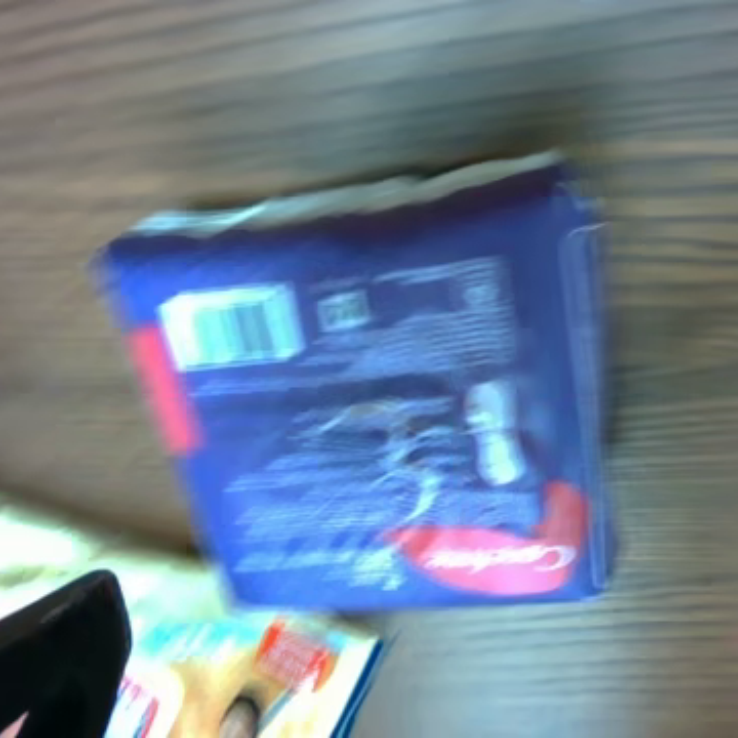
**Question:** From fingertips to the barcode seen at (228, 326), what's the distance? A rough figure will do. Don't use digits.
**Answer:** ten centimetres

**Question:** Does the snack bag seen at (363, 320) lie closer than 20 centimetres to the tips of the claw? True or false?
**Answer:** true

